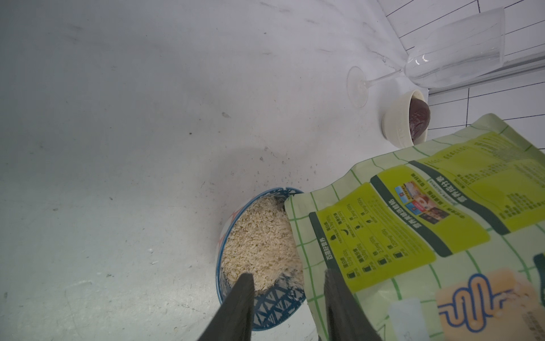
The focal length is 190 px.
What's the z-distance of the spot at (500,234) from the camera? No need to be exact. Around 111 millimeters.
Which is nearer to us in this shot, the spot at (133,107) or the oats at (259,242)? The spot at (133,107).
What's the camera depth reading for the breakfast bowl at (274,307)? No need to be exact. Around 184 millimeters.
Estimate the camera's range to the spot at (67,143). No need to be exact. Around 128 millimeters.
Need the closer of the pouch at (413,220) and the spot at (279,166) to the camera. The pouch at (413,220).
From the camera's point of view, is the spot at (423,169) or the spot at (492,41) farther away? The spot at (492,41).
